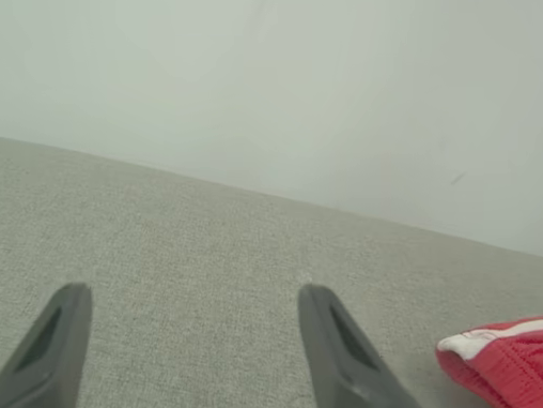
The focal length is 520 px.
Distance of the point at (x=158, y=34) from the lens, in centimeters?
around 57.3 centimeters
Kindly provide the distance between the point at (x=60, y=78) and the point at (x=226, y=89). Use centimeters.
around 19.0 centimeters
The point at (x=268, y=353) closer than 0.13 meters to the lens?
no
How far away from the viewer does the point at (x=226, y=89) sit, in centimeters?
around 59.9 centimeters
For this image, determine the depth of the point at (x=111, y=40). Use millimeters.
around 572 millimeters
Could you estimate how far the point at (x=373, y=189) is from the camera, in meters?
around 0.651 meters
